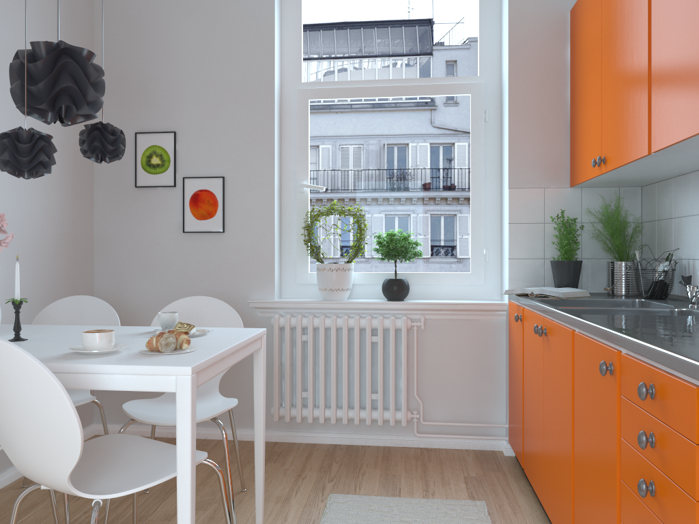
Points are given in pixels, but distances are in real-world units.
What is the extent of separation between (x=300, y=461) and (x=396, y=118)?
1.98m

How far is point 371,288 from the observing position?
11.7ft

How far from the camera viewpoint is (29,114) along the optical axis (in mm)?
2033

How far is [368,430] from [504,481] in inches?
32.4

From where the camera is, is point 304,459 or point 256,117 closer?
point 304,459

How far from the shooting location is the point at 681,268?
8.75ft

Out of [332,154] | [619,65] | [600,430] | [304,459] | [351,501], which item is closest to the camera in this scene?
[600,430]

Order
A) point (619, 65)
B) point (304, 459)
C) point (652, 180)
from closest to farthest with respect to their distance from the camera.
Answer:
point (619, 65) < point (652, 180) < point (304, 459)

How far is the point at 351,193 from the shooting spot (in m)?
3.57

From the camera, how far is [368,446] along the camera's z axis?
11.0ft

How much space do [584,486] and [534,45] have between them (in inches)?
90.1

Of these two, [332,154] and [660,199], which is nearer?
[660,199]

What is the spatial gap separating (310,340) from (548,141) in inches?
64.8

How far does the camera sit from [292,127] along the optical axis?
3626 millimetres

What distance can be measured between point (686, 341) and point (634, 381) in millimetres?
145

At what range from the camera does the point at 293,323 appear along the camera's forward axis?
334 centimetres

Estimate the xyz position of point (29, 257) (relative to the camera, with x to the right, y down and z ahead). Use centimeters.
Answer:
(-149, 1, 299)

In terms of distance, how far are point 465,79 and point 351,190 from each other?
92 cm

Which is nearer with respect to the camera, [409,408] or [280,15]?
[409,408]

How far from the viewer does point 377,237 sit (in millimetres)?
3415

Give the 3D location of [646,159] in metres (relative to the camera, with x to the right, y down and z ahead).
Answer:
(1.17, -0.35, 2.25)

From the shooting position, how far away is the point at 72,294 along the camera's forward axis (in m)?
3.37

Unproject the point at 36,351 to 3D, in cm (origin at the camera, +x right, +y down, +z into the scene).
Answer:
(-89, 29, 182)
